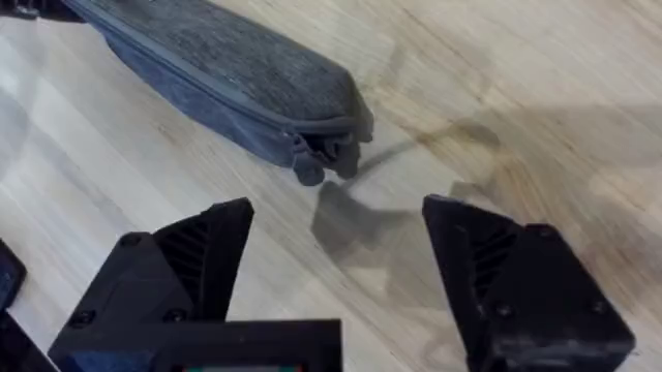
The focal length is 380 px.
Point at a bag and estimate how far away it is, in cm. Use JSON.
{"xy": [253, 86], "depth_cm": 22.2}
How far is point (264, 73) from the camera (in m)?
0.231
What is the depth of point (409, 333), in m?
0.288
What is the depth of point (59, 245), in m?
0.401
